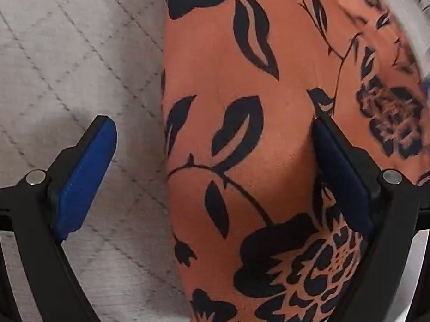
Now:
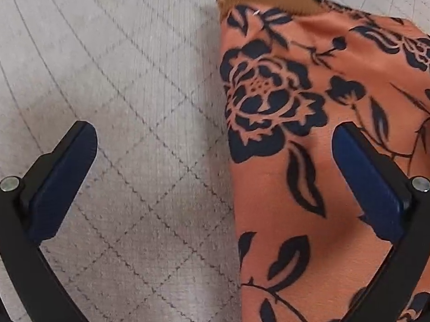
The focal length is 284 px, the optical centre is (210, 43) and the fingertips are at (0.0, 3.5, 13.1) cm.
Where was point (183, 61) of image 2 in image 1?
out of view
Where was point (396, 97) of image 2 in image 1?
[332, 5]
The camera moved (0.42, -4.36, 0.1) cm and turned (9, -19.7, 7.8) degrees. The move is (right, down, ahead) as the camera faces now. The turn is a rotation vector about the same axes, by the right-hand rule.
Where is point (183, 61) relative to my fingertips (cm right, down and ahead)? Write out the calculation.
Match in image 1: out of view, so can't triangulate
Depth by eye ≈ 21.2 cm
Right of the camera = (x − centre x) × depth ÷ focal length = (183 − 210) × 21.2 ÷ 284 = -2.0 cm
Down from the camera = (y − centre y) × depth ÷ focal length = (61 − 43) × 21.2 ÷ 284 = 1.3 cm
Offset = (right, down, depth) − fingertips = (-2.0, 1.3, 21.2) − (0.0, 3.5, 13.1) = (-2.0, -2.2, 8.1) cm
Between the fingers? no
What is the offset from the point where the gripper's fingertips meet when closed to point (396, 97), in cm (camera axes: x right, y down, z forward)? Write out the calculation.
Match in image 1: (332, 5)
Lens distortion: too large to triangulate
Depth by eye ≈ 14.9 cm
Right of the camera ≈ 11.7 cm
Down from the camera ≈ 3.4 cm
Offset = (right, down, depth) − fingertips = (11.7, 3.4, 14.9) − (0.0, 3.5, 13.1) = (11.7, -0.1, 1.8) cm
Between the fingers? no
